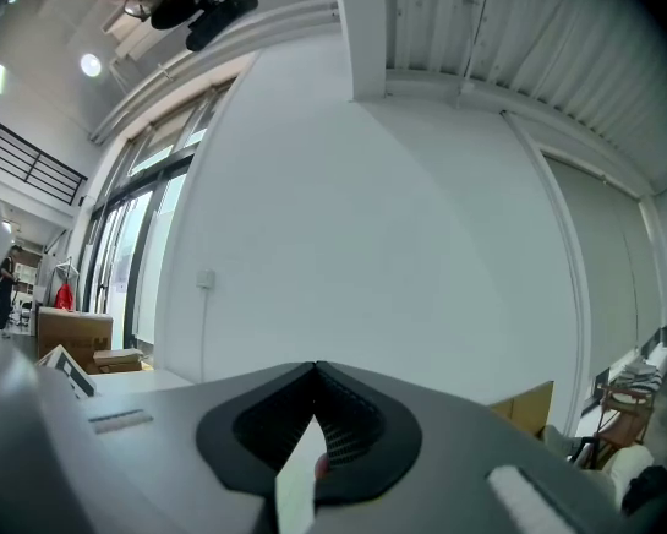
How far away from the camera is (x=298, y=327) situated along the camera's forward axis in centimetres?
68.2

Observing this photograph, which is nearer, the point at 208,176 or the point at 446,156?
the point at 446,156

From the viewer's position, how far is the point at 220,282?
0.765 metres

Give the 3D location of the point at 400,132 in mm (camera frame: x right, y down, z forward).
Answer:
(368, -708, 845)

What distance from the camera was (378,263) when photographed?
703 mm

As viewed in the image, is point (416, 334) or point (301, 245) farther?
point (301, 245)

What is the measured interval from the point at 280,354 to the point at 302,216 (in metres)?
0.585

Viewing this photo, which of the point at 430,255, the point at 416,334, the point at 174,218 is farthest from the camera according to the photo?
the point at 174,218

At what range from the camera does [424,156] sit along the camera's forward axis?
798 mm

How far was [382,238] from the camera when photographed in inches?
28.55

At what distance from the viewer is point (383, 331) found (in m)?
0.644

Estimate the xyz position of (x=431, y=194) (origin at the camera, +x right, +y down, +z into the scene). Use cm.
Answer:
(43.3, -31.9, 74.8)

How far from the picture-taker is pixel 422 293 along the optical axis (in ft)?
2.167

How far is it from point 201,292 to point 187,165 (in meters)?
1.608

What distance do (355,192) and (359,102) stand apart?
71.6 centimetres

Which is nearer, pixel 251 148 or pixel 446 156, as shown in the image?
pixel 446 156

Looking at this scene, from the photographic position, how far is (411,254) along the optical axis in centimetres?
69.8

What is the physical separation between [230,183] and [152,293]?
4.181 feet

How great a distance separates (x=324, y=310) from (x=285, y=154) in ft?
2.691

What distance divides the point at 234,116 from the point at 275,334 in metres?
1.562

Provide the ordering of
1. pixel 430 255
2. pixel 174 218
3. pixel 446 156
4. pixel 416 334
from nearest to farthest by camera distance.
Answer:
pixel 416 334
pixel 430 255
pixel 446 156
pixel 174 218

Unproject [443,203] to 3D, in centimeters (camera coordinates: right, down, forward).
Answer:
(48.0, -27.3, 73.2)

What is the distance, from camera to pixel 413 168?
78.6cm
